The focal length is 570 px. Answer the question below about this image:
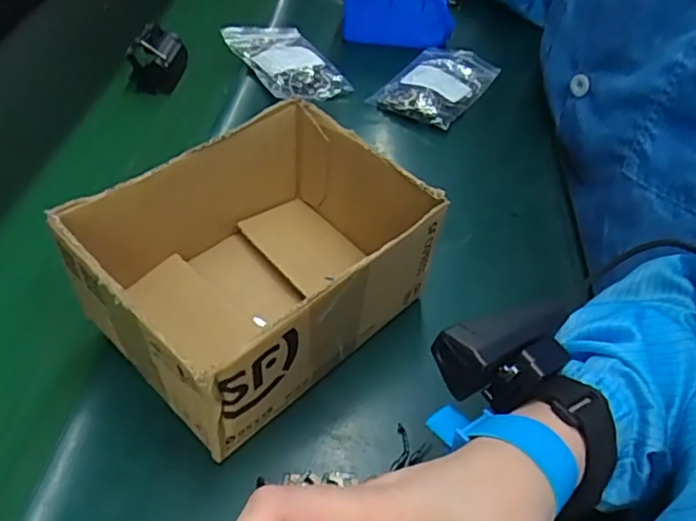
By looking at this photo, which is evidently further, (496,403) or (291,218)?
(291,218)

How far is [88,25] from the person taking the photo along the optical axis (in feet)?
1.940

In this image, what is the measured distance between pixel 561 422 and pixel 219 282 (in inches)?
10.49

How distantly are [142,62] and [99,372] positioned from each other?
37.2cm

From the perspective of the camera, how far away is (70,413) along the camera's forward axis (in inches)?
14.77

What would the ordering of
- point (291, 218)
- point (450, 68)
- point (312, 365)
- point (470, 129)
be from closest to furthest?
point (312, 365), point (291, 218), point (470, 129), point (450, 68)

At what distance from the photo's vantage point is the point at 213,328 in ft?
1.343

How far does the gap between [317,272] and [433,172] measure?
18.3cm

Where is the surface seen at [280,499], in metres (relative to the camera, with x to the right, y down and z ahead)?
(-0.023, 0.080, 0.193)

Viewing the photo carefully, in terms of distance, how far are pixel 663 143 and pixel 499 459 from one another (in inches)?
14.16

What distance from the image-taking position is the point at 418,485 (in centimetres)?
21.2

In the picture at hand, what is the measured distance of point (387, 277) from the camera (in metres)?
0.369

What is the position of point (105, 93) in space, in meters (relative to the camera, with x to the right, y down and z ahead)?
(-0.259, -0.179, 0.625)

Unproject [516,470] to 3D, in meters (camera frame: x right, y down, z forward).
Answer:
(0.067, 0.083, 0.225)

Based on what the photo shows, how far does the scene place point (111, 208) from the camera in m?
0.362

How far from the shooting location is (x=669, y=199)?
1.576ft

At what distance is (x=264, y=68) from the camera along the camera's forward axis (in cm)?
63.8

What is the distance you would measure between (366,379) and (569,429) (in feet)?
0.565

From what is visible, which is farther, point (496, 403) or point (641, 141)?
point (641, 141)

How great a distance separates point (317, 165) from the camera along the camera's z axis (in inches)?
18.22

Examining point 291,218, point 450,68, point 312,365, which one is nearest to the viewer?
point 312,365

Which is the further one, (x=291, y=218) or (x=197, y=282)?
(x=291, y=218)

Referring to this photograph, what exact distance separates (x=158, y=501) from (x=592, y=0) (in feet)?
1.774
